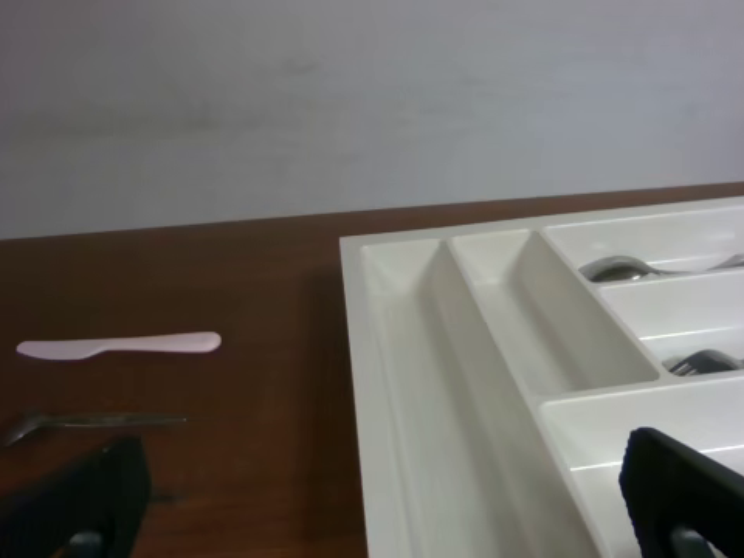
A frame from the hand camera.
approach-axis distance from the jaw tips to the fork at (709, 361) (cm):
21.3
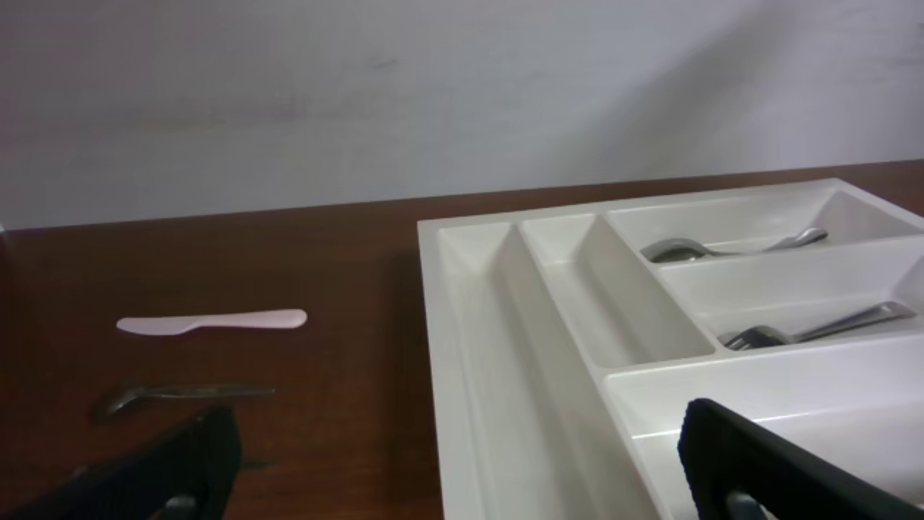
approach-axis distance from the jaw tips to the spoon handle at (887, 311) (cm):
24.4
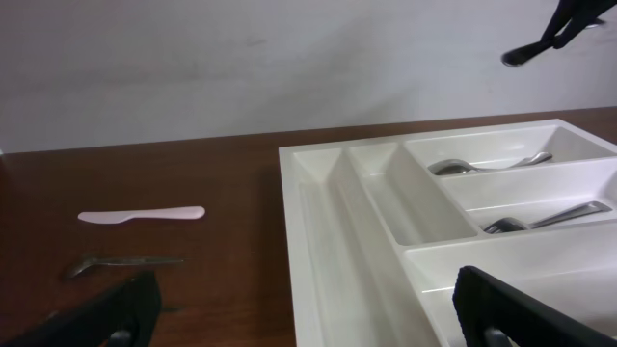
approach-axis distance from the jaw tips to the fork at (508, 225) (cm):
21.2
